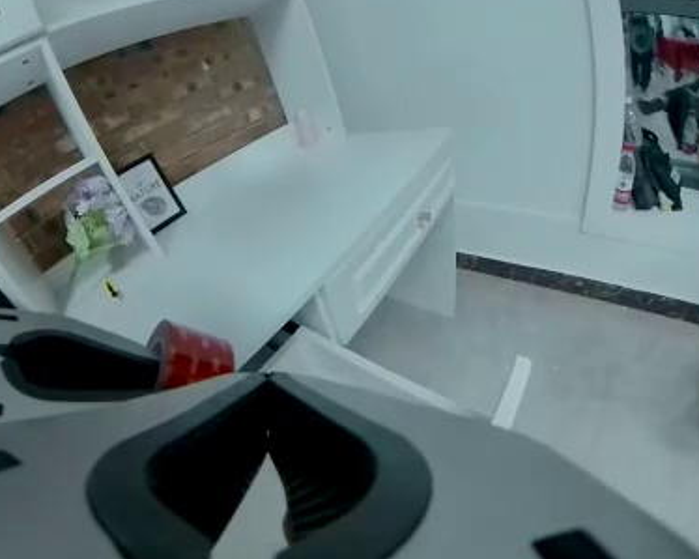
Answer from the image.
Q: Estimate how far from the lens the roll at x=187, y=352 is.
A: 0.131 metres
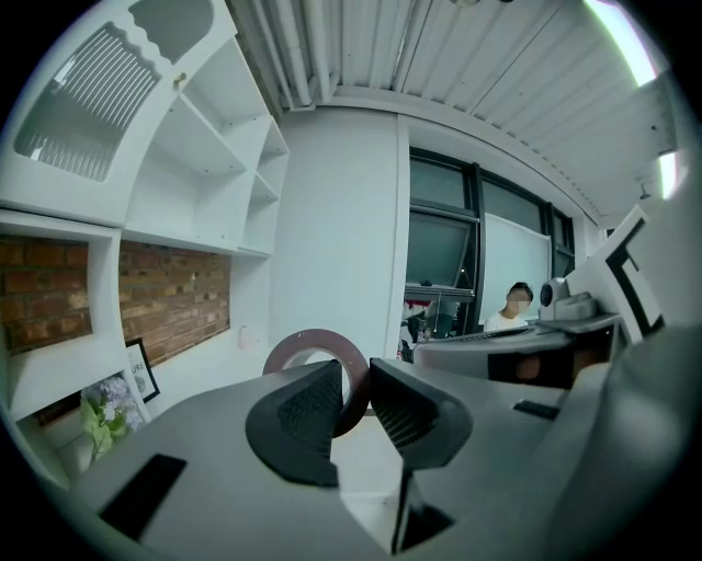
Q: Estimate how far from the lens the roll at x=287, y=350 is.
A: 0.099 metres
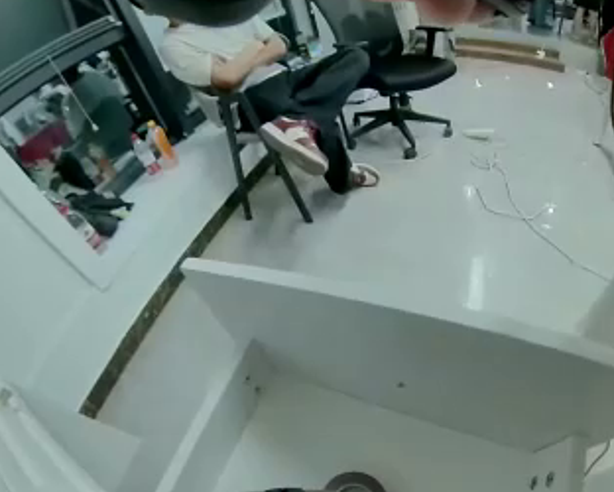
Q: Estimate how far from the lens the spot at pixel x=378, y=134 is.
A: 1.980 metres
